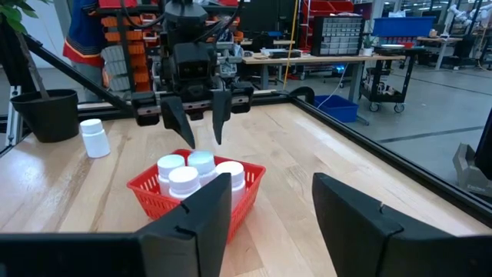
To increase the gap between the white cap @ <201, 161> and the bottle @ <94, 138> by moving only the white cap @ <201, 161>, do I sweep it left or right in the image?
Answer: right
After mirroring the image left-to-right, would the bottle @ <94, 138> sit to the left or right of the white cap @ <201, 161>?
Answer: right
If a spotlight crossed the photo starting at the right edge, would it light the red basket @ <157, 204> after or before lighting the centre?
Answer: after
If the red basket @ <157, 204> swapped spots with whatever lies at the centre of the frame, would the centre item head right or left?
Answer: left
